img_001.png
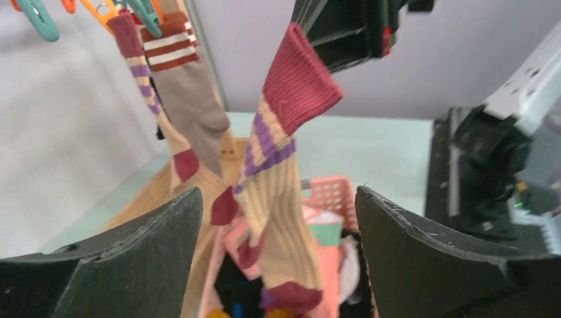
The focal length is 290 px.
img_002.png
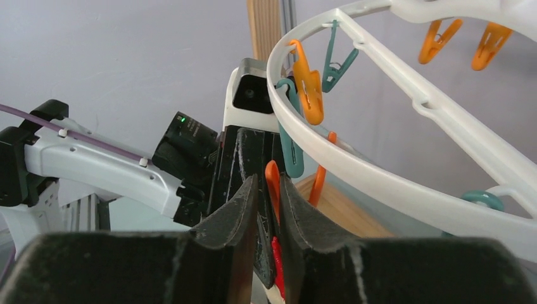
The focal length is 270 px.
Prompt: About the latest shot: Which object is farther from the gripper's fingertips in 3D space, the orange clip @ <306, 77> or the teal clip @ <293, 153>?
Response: The orange clip.

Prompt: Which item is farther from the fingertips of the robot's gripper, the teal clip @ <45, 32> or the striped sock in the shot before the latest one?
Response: The teal clip.

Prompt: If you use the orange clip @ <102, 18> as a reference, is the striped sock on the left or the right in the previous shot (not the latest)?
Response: Right.

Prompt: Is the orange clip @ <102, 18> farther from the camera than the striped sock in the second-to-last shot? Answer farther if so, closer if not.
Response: Farther.

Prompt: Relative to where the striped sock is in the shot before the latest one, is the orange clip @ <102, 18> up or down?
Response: Up.

